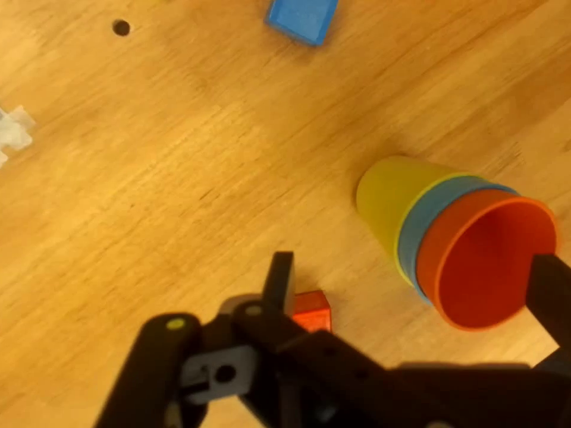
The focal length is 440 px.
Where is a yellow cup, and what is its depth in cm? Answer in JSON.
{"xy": [394, 193], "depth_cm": 25.6}
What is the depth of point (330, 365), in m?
0.087
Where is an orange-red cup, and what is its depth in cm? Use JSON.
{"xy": [489, 270], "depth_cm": 24.8}
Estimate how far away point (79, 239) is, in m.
0.289
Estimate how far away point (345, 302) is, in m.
0.358
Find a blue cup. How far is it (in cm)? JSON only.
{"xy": [428, 215], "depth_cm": 22.2}
